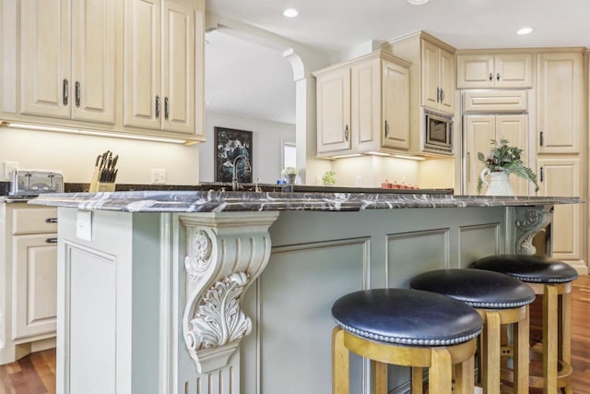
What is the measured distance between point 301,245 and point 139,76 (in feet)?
7.51

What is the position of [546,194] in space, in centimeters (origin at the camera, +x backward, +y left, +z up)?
(-438, -291, 3)

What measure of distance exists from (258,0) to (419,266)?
282cm

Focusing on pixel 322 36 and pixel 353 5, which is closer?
pixel 353 5

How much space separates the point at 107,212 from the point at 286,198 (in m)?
0.49

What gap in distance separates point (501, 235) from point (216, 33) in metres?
3.38

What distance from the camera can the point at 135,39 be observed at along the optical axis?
8.92ft

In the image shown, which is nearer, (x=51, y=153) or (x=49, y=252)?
(x=49, y=252)

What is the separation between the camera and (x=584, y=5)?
343cm

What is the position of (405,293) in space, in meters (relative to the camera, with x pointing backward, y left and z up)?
(-1.02, -0.30, -0.26)

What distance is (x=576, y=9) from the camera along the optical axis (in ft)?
11.5

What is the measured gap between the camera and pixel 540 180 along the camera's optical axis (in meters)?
4.40

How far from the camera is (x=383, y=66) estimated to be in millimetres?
3869

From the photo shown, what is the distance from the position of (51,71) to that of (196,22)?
3.90 feet

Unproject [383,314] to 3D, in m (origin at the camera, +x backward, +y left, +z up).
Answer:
(-0.87, -0.20, -0.27)

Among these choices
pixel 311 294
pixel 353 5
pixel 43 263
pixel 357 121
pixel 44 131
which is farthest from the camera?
pixel 357 121

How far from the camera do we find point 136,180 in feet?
9.63

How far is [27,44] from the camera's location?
2285 mm

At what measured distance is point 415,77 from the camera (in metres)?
4.08

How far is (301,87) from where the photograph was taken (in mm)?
4473

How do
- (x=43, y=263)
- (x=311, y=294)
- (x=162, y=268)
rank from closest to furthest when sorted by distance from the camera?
(x=162, y=268)
(x=311, y=294)
(x=43, y=263)

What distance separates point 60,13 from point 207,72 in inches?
113
